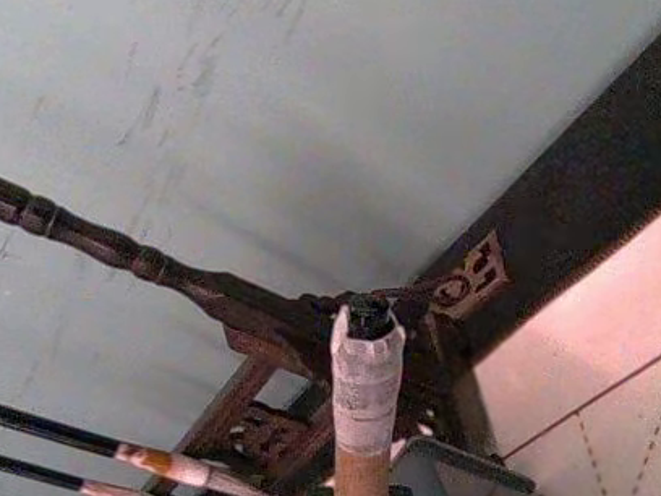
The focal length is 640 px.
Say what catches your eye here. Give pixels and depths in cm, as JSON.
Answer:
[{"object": "brush", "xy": [363, 472], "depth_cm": 13.6}]

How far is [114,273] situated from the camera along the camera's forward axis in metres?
0.391

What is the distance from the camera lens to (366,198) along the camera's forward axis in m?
0.360

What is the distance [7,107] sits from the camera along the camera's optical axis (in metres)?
0.316

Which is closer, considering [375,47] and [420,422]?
[420,422]

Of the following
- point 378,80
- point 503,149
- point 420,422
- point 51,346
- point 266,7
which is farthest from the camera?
point 51,346

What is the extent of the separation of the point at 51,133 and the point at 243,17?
0.117 meters

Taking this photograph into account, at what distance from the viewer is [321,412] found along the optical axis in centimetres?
29.3

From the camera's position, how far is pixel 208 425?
0.291 m

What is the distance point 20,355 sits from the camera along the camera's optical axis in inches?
17.28

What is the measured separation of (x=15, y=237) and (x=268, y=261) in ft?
0.482

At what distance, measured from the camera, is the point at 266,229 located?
1.221ft

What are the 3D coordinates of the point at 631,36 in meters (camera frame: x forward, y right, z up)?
(0.302, 0.139, 0.097)

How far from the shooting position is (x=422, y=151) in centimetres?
34.1

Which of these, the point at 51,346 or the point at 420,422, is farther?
the point at 51,346

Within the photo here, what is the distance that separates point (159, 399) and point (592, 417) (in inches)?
13.29

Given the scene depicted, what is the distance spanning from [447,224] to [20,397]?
342 millimetres

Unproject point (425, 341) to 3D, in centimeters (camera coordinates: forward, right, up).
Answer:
(30.5, 4.6, -4.5)
